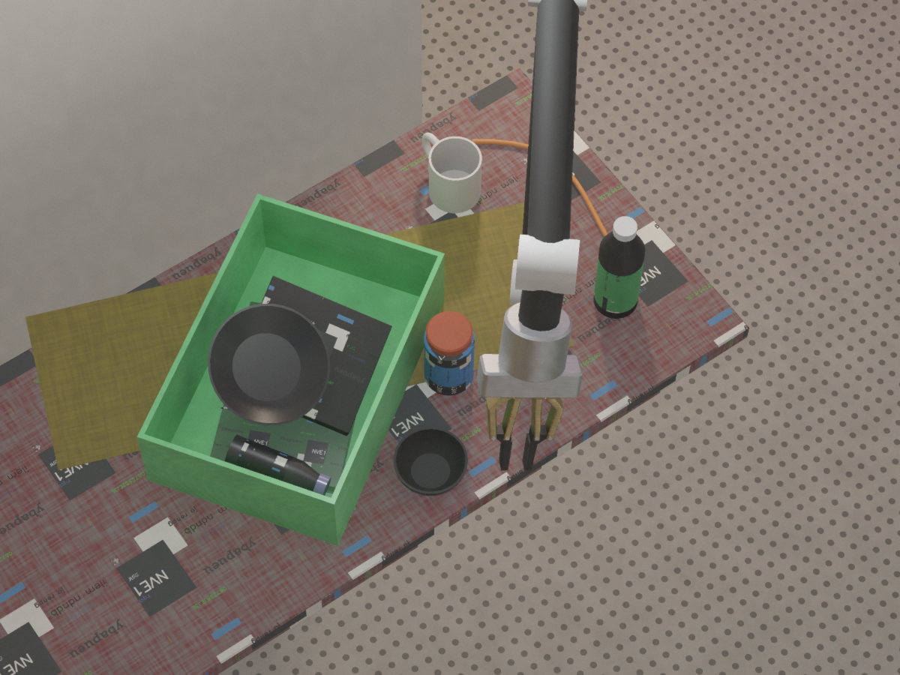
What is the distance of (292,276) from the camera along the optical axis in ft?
10.155

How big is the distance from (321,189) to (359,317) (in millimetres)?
281

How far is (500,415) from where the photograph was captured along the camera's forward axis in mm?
2998

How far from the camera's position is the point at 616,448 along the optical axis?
12.887 ft

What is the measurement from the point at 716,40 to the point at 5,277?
1581 mm

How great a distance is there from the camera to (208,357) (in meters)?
2.883

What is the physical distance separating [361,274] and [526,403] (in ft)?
0.939

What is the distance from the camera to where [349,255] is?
10.026 feet

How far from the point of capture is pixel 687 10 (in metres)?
4.389

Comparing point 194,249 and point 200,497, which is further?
point 194,249

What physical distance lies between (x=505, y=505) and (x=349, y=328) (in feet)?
3.245

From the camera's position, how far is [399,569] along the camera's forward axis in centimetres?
381.4

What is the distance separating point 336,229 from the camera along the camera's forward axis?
9.882 ft

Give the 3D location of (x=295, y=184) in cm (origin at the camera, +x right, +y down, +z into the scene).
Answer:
(-24.5, -24.1, 367.1)

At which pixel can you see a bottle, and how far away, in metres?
[619,270], 2.964 metres

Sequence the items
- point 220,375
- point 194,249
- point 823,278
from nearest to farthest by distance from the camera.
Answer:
1. point 220,375
2. point 194,249
3. point 823,278

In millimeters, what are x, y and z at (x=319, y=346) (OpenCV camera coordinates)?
(-164, 12, 2924)

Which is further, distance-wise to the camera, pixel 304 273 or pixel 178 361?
pixel 304 273
